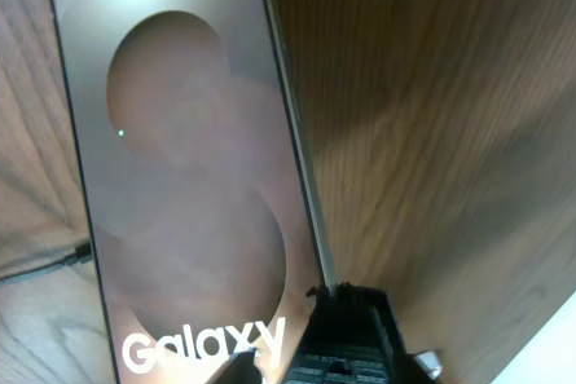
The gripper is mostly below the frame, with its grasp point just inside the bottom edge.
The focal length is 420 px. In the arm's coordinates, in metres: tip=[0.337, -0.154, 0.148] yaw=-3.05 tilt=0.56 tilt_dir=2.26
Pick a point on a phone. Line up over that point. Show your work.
Phone: at (211, 247)
Going straight down, the gripper lands at: (291, 254)
Gap right in the image: about -0.022 m
Gap up in the image: about -0.007 m
Image right, in the arm's axes = (cos(yaw), sin(yaw)) = (cos(-3.05), sin(-3.05)) = (-0.996, -0.091)
Image up, in the arm's axes = (-sin(yaw), cos(yaw)) = (0.091, -0.996)
Move = gap right * image right + gap up * image up = -0.022 * (-0.996, -0.091) + (-0.007) * (0.091, -0.996) = (0.021, 0.009) m
New position = tip + move = (0.337, -0.154) + (0.021, 0.009) = (0.358, -0.145) m
Length of the move = sqrt(0.021^2 + 0.009^2) = 0.023 m
Lined up already (within 0.02 m)? 0.023 >= 0.02, so no
